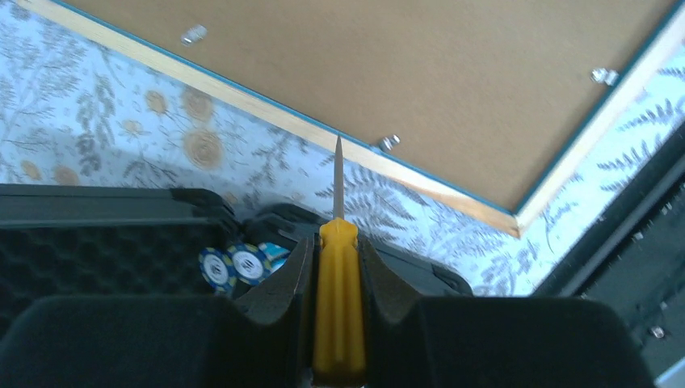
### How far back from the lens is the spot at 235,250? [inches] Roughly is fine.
11 inches.

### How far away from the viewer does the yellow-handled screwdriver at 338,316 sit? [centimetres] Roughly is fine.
9 centimetres.

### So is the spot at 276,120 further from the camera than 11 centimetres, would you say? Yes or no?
Yes.

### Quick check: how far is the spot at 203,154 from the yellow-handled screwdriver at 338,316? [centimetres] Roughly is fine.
26 centimetres.

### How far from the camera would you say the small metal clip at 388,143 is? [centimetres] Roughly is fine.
27 centimetres.

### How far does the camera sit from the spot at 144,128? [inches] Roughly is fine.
12 inches.

